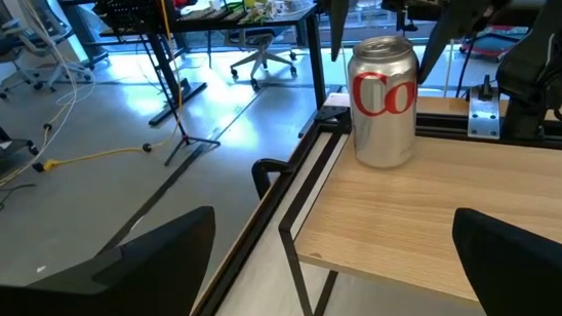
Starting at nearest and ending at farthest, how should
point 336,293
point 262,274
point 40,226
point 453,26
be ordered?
point 453,26 < point 336,293 < point 262,274 < point 40,226

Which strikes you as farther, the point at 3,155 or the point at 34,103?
the point at 34,103

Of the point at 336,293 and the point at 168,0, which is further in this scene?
the point at 168,0

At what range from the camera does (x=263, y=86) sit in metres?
3.016

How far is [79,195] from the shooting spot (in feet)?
7.218

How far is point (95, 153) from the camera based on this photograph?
8.498 feet

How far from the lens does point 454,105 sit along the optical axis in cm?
67.9

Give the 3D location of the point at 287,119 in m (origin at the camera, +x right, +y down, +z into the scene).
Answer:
(0.052, -0.285, 2.494)

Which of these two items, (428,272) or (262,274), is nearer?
(428,272)

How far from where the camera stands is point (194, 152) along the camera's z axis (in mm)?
2351

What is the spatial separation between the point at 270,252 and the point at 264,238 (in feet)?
0.096

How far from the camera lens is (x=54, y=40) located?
3800 millimetres

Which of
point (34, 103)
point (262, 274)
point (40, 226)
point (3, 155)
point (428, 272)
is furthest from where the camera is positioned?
point (34, 103)

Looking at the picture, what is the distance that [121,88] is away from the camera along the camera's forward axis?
3.585m

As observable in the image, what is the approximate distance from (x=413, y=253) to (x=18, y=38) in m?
4.858

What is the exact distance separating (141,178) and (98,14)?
1.073 metres

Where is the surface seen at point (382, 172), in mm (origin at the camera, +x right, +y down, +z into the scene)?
(107, 16, 347)

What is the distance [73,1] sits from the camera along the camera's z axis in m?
3.843

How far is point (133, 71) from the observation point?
3942mm

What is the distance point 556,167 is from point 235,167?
1.897 metres

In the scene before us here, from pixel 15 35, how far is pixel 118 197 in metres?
2.990

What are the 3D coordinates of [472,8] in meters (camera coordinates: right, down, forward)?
(0.166, -0.129, 0.283)

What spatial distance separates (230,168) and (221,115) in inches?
29.32
